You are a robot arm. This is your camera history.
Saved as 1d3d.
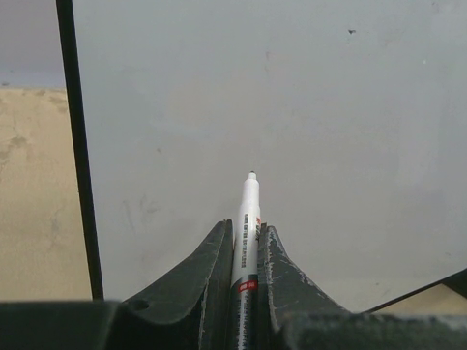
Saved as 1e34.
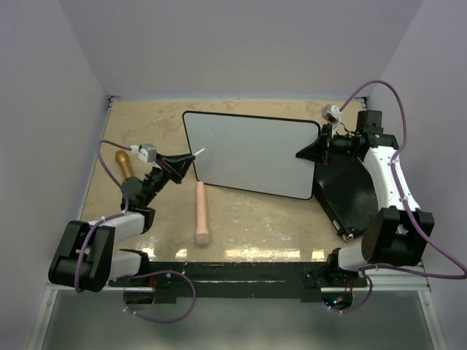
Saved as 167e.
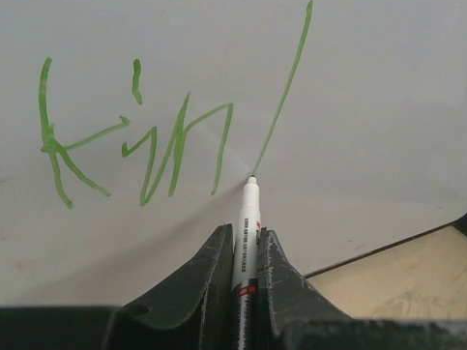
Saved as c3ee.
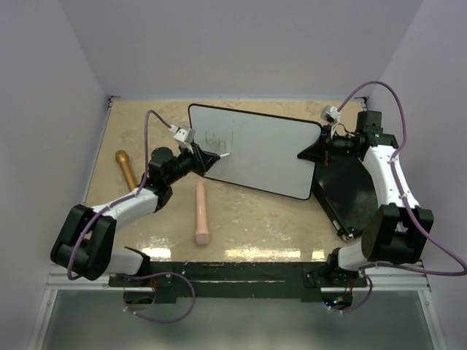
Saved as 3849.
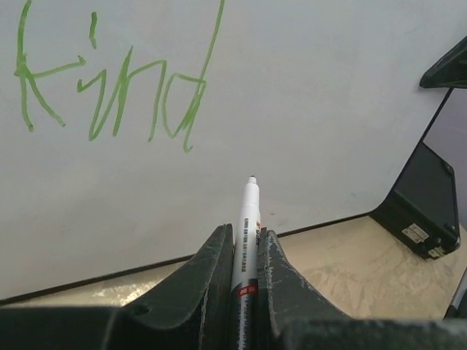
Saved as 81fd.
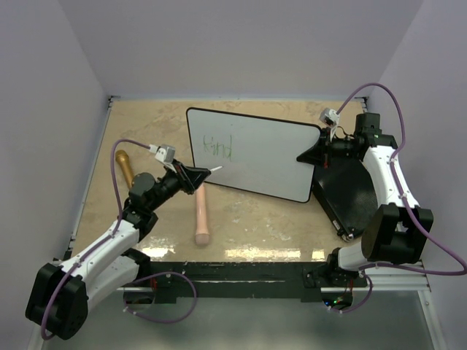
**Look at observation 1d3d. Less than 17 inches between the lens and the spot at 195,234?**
Yes.

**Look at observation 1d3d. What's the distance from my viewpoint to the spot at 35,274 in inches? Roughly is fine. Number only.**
13

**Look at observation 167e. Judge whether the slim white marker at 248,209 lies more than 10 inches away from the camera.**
No.

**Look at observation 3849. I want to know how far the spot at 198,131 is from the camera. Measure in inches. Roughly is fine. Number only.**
10

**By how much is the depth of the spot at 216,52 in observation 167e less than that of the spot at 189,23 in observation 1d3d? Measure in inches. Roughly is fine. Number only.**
2

